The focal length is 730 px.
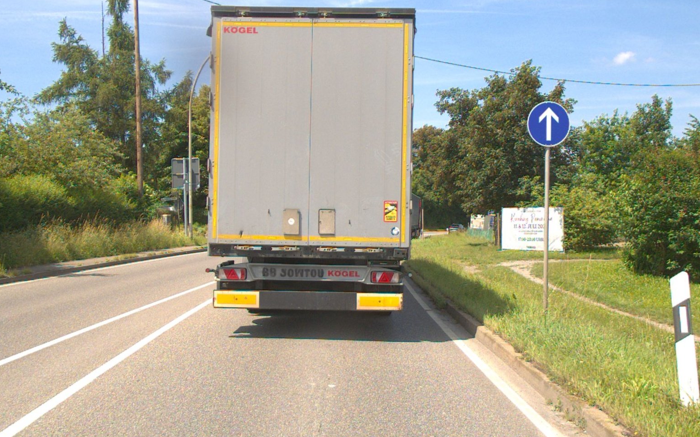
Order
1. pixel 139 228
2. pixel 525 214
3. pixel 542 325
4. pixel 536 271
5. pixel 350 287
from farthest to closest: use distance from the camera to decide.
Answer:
pixel 525 214
pixel 139 228
pixel 536 271
pixel 350 287
pixel 542 325

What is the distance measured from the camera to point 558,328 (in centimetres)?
840

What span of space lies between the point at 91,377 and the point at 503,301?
21.3 ft

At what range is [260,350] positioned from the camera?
851 centimetres

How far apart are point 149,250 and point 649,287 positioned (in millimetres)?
18589

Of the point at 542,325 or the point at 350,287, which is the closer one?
the point at 542,325

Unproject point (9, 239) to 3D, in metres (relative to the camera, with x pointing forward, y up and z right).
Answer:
(19.07, -0.54, -8.94)

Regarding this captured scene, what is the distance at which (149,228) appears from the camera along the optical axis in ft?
97.1

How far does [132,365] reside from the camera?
7428 millimetres

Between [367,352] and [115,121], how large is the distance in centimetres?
3678

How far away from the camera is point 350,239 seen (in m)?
9.02

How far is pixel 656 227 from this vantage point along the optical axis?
754 inches

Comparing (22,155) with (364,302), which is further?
(22,155)

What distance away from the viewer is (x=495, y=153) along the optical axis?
35268mm

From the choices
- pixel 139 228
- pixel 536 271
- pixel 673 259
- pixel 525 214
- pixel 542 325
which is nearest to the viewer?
pixel 542 325

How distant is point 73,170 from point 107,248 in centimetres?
278

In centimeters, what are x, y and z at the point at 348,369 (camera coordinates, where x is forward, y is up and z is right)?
(724, -142, -2)

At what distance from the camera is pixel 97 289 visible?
48.8ft

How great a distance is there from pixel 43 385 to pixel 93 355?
1458 millimetres

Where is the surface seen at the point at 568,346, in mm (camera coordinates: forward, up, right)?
(7495, -1242, 2213)

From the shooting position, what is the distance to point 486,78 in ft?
125

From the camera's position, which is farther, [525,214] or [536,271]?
[525,214]

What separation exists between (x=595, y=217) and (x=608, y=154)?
39.1m
